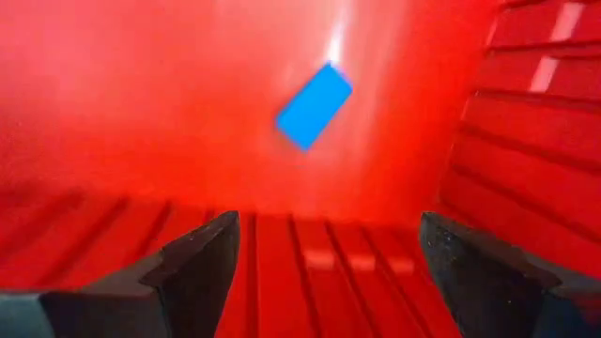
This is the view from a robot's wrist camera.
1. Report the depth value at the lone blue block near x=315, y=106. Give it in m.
0.227 metres
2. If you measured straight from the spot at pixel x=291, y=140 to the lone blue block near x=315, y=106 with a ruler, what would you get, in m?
0.032 metres
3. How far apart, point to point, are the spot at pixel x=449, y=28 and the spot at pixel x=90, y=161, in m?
0.283 metres
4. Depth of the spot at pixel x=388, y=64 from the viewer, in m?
0.230 metres
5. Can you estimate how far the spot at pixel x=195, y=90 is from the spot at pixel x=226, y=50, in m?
0.035 metres
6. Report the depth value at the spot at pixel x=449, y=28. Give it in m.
0.229 metres
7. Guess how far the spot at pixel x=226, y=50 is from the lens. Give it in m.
0.205 metres
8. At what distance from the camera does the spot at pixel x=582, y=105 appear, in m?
0.174 metres
